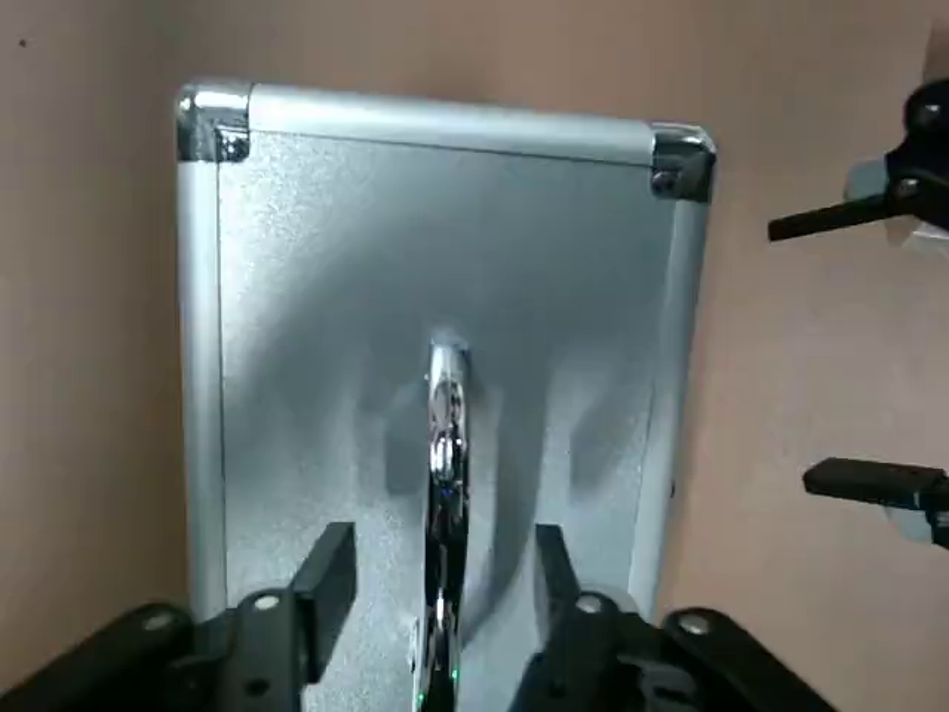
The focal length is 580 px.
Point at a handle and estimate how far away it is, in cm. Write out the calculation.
Position in the image: (447, 490)
Edges: (425, 526), (467, 528)
Size in pixels = √((467 - 425)² + (528 - 526)²) = 42 px
Real size ≈ 1.0 cm
Depth = focal length × real size / size in pixels = 580 × 1.0 / 42 = 13.8 cm
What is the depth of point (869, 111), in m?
0.323
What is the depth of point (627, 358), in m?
0.166
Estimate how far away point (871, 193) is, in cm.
24.4
